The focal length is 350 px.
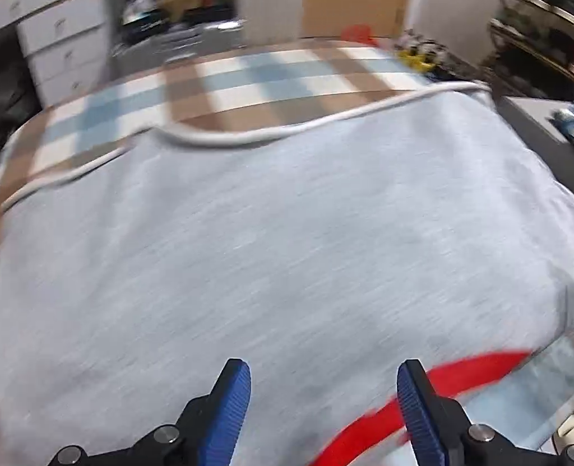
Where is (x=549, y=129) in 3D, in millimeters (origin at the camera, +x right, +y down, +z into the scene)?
(333, -152, 344)

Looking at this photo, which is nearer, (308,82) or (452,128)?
(452,128)

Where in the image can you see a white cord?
[301,124]

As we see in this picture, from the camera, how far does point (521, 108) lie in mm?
374

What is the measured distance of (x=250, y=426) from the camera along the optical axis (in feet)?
0.465

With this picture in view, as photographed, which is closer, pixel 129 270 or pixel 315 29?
pixel 129 270

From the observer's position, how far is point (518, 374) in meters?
0.178

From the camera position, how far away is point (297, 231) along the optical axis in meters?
0.209

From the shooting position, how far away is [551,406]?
6.37 inches

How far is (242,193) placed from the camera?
23.1 cm

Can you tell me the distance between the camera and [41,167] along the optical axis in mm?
343

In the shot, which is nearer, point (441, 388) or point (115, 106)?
point (441, 388)

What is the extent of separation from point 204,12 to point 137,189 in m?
1.075

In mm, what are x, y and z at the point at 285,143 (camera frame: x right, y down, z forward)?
(-2, -70, 265)

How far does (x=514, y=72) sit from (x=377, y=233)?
4.553 ft

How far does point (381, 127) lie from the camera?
29.8 centimetres

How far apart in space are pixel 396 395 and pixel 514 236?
15.4cm

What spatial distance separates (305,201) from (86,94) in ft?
1.548

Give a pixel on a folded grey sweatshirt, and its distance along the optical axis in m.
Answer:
(267, 236), 0.206 m
